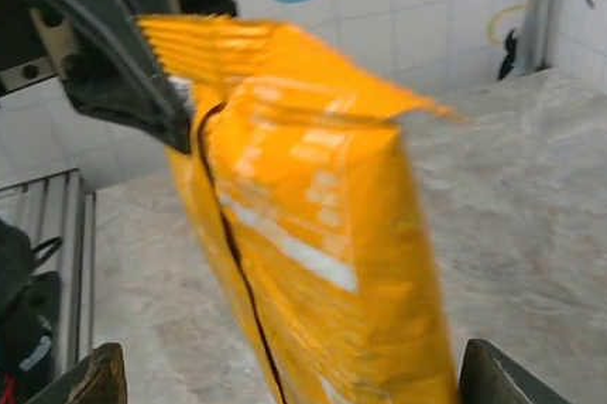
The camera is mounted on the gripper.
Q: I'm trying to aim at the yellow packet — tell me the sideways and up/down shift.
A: Approximately 0.0 centimetres right and 3.7 centimetres up.
